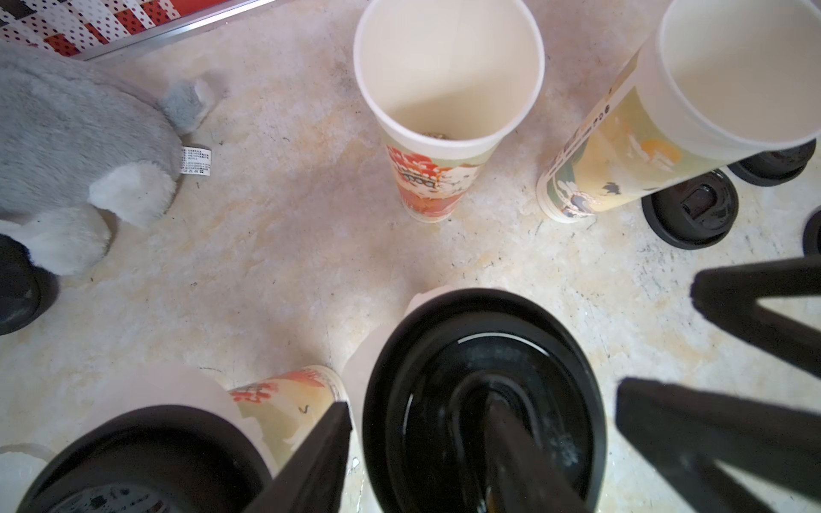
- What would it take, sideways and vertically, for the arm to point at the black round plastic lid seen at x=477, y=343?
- right 2.1 cm, up 2.0 cm
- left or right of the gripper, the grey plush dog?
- left
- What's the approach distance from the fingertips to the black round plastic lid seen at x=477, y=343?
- 1.1 cm
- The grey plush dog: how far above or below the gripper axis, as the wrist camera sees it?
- up 6.3 cm
